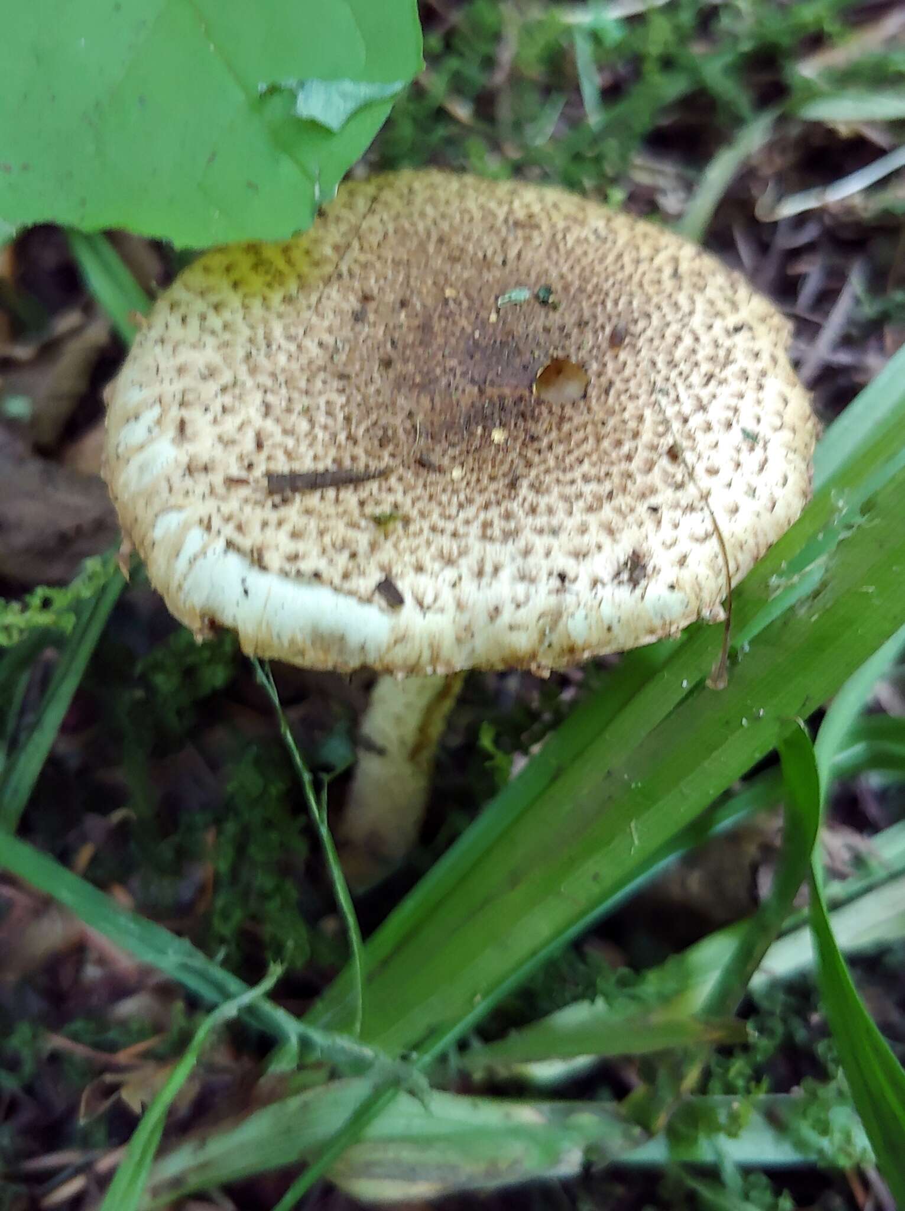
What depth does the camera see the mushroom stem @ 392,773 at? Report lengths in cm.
22 cm
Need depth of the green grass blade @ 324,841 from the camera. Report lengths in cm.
16 cm
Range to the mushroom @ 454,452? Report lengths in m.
0.16 m
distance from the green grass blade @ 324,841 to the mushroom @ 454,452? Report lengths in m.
0.05 m
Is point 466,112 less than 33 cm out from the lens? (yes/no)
Yes
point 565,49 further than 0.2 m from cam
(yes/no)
Yes
